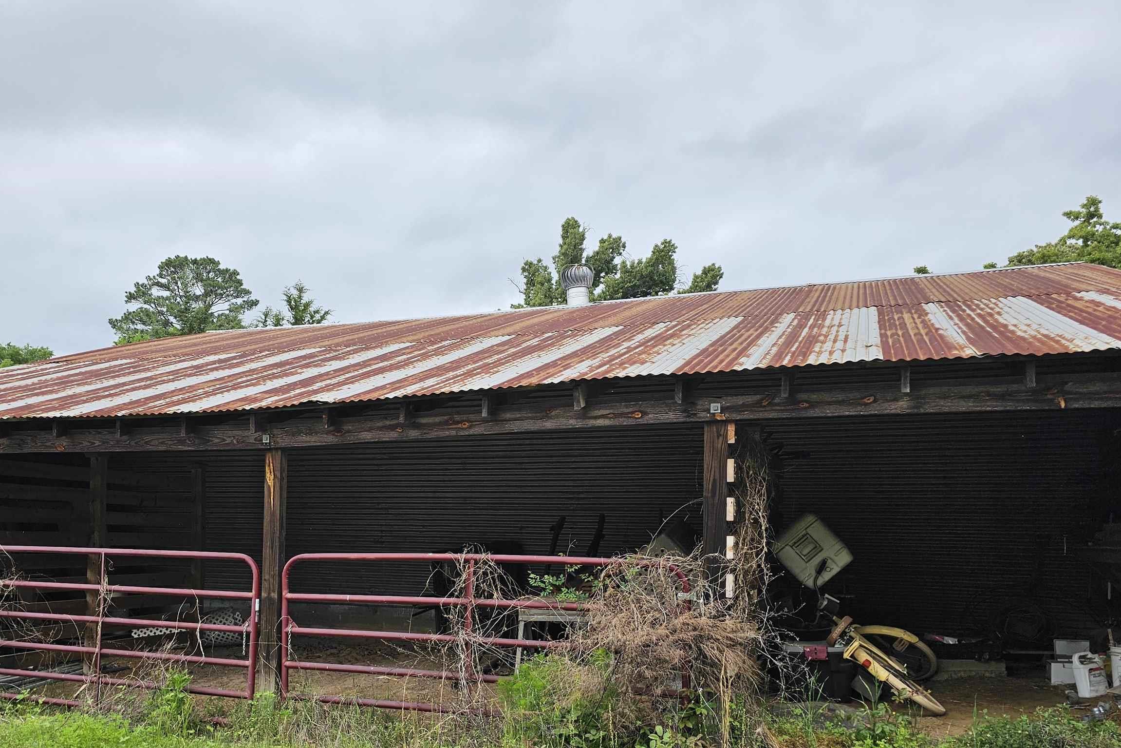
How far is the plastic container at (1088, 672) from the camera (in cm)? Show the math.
Edges: (1085, 651), (1094, 697)
Actual size ~ 37.0 cm
Size in pixels = sqrt((1094 - 1085)**2 + (697 - 651)**2) = 47 px
Focal length ~ 830 px
Depth = focal length * actual size / size in pixels = 830 * 37.0 / 47 = 653.4 cm
